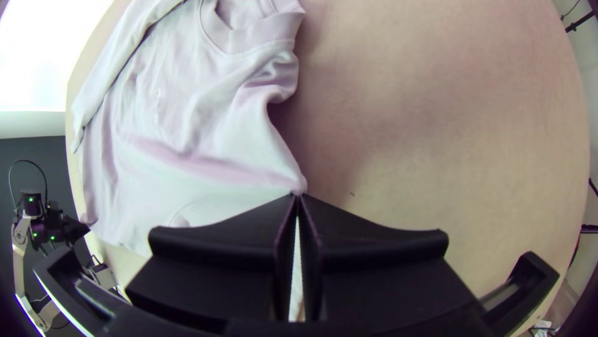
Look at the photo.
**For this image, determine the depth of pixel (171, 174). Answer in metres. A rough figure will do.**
0.17 m

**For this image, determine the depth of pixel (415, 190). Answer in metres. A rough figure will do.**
0.12 m

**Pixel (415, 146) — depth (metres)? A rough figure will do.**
0.12 m

